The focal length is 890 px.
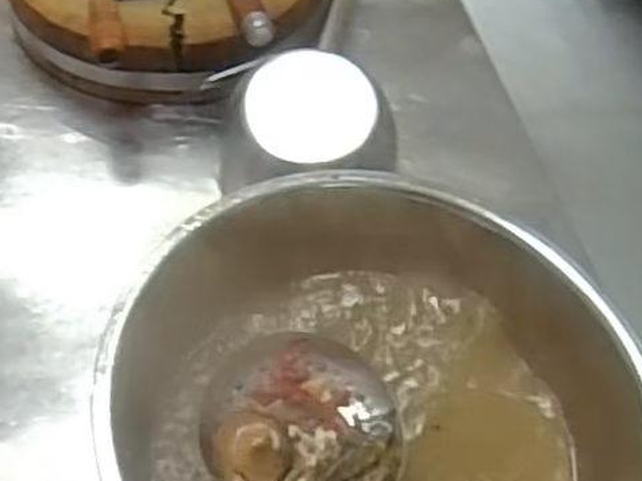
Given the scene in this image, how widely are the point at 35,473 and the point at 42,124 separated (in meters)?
0.363

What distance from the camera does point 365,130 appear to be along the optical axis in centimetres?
79.4

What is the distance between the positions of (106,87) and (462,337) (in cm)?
43.4

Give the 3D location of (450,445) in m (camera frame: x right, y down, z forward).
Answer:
(0.089, 0.143, 0.694)

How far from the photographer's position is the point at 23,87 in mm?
915

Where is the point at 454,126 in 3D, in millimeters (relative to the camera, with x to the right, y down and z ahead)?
(136, -120, 951)

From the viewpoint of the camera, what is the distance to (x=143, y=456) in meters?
0.646

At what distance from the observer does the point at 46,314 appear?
764 mm

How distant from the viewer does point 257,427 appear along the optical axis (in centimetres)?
61.4

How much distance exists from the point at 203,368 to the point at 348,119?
0.253m

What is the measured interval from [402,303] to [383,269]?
33 millimetres

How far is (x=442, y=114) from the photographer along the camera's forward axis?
96.1cm

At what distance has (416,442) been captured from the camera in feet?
2.260

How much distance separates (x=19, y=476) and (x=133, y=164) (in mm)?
322

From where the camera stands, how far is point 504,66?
7.449 feet

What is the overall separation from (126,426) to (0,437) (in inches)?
4.99

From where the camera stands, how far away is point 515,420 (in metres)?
0.700

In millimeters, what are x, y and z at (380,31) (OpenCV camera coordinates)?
(68, -239, 1022)
